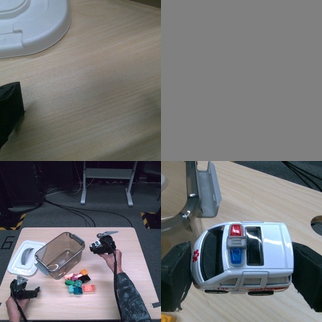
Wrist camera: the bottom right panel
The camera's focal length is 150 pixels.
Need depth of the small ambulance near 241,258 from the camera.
I'd say 2.9 in.
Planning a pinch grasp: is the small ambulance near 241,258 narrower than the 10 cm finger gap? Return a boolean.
true
